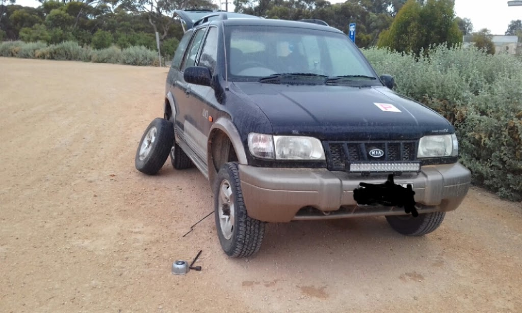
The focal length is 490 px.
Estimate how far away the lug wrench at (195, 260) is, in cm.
382.8
